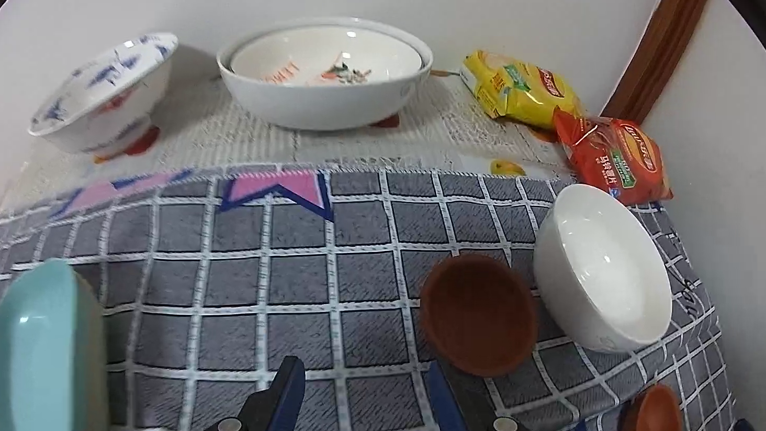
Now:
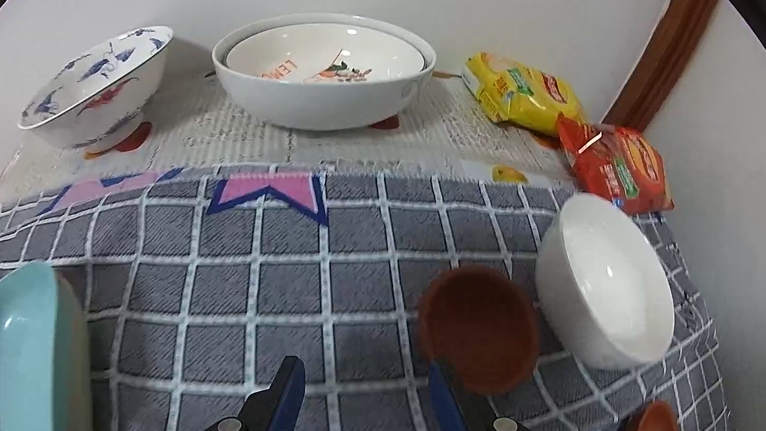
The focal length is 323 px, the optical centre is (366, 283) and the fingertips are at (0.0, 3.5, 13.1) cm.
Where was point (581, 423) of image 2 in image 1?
[582, 405]
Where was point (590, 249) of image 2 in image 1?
[587, 238]
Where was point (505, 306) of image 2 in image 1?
[505, 293]
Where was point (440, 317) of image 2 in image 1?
[441, 304]
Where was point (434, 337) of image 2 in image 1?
[435, 323]
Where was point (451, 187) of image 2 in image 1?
[451, 181]
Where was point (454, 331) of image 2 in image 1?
[455, 318]
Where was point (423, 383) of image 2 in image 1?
[427, 368]
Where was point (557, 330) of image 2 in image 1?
[556, 317]
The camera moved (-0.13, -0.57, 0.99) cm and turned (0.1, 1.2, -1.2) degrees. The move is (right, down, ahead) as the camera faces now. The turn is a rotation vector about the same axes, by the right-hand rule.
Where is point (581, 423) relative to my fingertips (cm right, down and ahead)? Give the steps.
In image 1: (582, 405)
Lens distortion: too large to triangulate
Depth ≈ 14.6 cm
Right of the camera ≈ 12.7 cm
Down from the camera ≈ 8.3 cm
From the fingertips = (right, down, depth) - fingertips = (12.7, 8.3, 14.6) - (0.0, 3.5, 13.1) = (12.7, 4.8, 1.5) cm
If I closed now, would that point be between the fingertips? no
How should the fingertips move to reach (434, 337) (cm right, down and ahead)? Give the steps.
In image 1: (435, 323)
Lens distortion: too large to triangulate
Depth ≈ 15.9 cm
Right of the camera = (x - centre x) × depth / focal length = (434 - 366) × 15.9 / 323 = 3.3 cm
Down from the camera = (y - centre y) × depth / focal length = (337 - 283) × 15.9 / 323 = 2.7 cm
From the fingertips = (right, down, depth) - fingertips = (3.3, 2.7, 15.9) - (0.0, 3.5, 13.1) = (3.3, -0.8, 2.8) cm
If I closed now, would that point be between the fingertips? no
